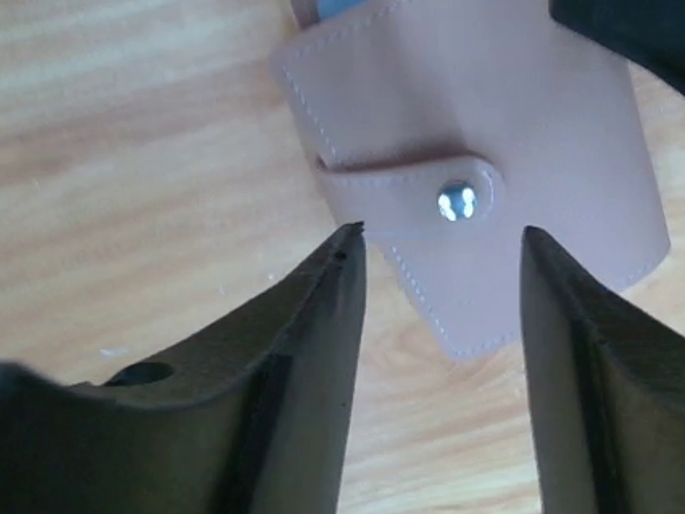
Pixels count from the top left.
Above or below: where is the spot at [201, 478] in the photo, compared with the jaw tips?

below

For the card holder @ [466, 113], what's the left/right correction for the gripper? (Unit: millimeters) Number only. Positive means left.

-6

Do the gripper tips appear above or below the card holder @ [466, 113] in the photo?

below

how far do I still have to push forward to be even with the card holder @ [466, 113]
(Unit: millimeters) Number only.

35

